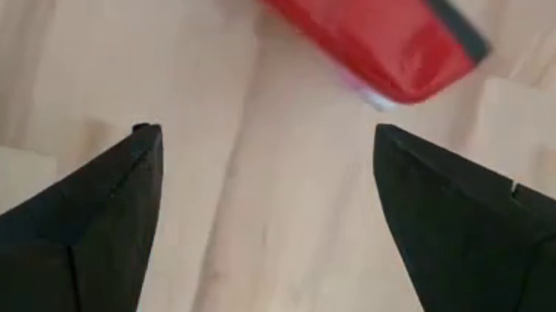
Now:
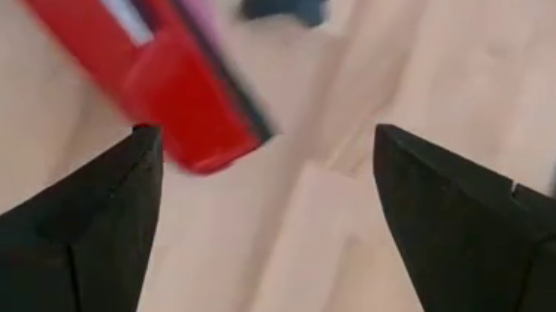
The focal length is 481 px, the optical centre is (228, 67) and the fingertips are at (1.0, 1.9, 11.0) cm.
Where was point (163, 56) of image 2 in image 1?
out of view
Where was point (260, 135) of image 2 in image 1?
[474, 55]
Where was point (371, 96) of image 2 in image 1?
out of view
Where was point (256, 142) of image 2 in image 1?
[471, 63]
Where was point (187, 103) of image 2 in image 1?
[394, 33]
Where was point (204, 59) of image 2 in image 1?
out of view
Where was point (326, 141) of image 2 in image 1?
[506, 55]
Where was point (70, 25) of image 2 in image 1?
out of view
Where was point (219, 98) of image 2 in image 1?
[431, 22]
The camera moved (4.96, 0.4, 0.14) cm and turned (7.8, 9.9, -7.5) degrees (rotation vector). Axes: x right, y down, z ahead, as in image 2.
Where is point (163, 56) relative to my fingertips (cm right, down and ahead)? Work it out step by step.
In image 1: out of view, so can't triangulate
Depth ≈ 19.5 cm
Right of the camera = (x - centre x) × depth / focal length = (163 - 228) × 19.5 / 481 = -2.6 cm
Down from the camera = (y - centre y) × depth / focal length = (56 - 67) × 19.5 / 481 = -0.4 cm
From the fingertips = (right, down, depth) - fingertips = (-2.6, -0.4, 19.5) - (1.0, 1.9, 11.0) = (-3.6, -2.3, 8.5) cm
Would the fingertips close on that exact spot? no
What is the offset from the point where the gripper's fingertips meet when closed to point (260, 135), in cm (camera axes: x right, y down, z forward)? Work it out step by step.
In image 1: (474, 55)
Lens distortion: small
Without the rotation = (474, 55) rotated by (-7.8, -9.9, 7.5) degrees = (374, 144)
Parallax in x = 374 - 260 = 114 px
Pixels from centre = 374 - 228 = 146 px
Depth = (focal length × move right - pixels from centre × move ahead) / parallax = (481 × 4.96 - 146 × 0.14) / 114 = (2385.76 - 20.44) / 114 = 2365.32 / 114 = 20.7 cm
Right of the camera = (x - centre x) × depth / focal length = (260 - 228) × 20.7 / 481 = 1.4 cm
Down from the camera = (y - centre y) × depth / focal length = (135 - 67) × 20.7 / 481 = 2.9 cm
From the fingertips = (right, down, depth) - fingertips = (1.4, 2.9, 20.7) - (1.0, 1.9, 11.0) = (0.4, 1.0, 9.7) cm
Would the fingertips close on that exact spot? no
